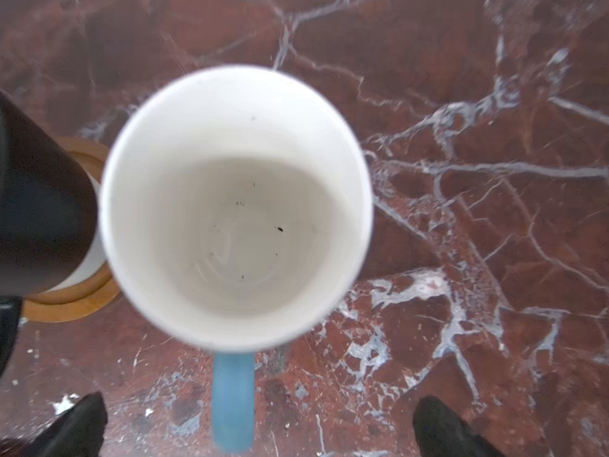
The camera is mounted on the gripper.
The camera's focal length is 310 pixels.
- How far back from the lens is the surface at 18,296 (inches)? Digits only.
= 4.8
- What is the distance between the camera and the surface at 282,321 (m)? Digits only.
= 0.095
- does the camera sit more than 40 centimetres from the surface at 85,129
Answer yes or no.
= no
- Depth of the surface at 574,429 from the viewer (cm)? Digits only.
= 21.7
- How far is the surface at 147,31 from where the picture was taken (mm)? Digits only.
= 213
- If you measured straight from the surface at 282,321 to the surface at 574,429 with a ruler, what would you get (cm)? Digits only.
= 22.4
